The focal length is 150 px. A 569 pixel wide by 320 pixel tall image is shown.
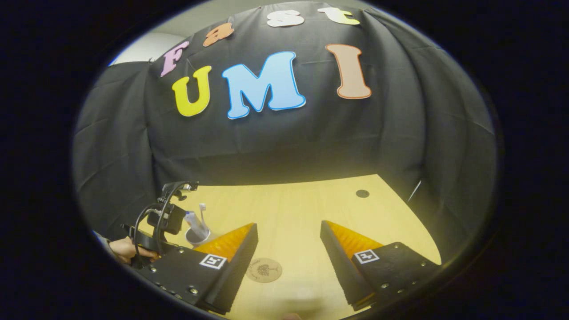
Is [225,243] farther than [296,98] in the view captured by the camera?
No

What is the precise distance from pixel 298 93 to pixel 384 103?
14.61 inches

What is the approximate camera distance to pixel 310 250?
331 millimetres

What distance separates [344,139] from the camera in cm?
57.3

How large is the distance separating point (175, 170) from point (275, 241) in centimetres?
96.2

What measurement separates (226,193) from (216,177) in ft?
0.50

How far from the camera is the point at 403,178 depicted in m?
0.57

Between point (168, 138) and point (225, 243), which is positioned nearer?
point (225, 243)

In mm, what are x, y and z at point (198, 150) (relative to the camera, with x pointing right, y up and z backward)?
(-505, 90, -748)

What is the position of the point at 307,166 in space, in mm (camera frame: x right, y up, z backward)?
(110, -11, -667)

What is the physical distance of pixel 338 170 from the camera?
0.65 metres

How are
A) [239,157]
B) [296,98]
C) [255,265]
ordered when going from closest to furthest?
[255,265] < [296,98] < [239,157]

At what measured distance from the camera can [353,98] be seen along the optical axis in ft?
1.56

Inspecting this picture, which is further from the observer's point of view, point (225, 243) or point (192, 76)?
point (192, 76)

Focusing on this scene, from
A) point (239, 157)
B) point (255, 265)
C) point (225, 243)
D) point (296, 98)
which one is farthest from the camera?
point (239, 157)

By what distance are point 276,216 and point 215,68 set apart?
0.83m

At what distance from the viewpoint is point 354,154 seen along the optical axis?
59.6 centimetres

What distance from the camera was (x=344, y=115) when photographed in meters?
0.52

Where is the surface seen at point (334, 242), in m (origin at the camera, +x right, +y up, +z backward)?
(0.041, -0.073, -0.097)

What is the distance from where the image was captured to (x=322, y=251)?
1.043 feet

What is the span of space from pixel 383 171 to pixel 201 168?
1.03 metres

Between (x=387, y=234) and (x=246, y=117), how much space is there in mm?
741

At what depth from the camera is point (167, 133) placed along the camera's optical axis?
73.5cm
